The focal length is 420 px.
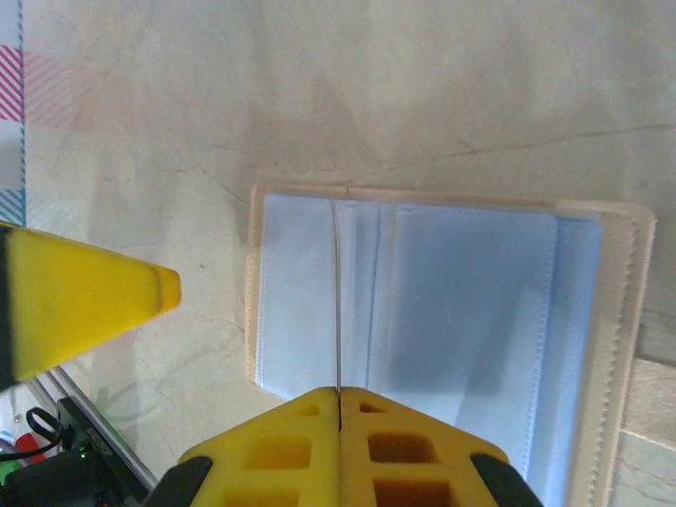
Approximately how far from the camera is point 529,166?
12.7 centimetres

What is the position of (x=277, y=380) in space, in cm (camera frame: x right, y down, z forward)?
(-2.9, 6.4, 21.2)

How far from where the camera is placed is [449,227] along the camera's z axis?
140 millimetres

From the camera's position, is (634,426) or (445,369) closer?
(634,426)

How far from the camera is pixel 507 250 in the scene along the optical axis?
0.126m

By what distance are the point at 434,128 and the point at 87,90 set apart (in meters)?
0.327

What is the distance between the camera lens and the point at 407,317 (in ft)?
0.492

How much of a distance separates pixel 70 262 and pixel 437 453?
9.2cm

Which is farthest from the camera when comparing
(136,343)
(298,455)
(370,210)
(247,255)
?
(136,343)

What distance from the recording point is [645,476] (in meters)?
0.113

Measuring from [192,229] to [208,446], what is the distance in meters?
0.203

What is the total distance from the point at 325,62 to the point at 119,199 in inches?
8.59

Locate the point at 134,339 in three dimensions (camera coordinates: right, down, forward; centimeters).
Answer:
(-15.3, 6.5, 31.9)

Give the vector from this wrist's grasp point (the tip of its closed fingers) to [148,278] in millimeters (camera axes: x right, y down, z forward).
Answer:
(-54, -28, 24)

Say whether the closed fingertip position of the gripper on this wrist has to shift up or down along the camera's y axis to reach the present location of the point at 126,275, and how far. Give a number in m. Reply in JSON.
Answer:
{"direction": "up", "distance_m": 0.030}

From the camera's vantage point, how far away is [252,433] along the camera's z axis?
71 mm

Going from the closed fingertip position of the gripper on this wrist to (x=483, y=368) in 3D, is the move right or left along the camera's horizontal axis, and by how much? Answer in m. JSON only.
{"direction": "right", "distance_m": 0.046}

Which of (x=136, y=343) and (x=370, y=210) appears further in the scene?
(x=136, y=343)

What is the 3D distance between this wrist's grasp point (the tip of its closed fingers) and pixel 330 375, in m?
0.097

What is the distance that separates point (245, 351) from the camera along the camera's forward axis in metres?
0.227

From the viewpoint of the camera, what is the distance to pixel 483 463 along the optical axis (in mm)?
60

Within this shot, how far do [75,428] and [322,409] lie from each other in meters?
0.420

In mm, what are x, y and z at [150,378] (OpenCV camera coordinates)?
(-135, 92, 306)

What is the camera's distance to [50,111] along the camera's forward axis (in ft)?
1.348

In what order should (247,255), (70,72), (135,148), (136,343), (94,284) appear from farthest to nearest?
(70,72), (136,343), (135,148), (247,255), (94,284)

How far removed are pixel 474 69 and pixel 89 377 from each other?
16.42 inches
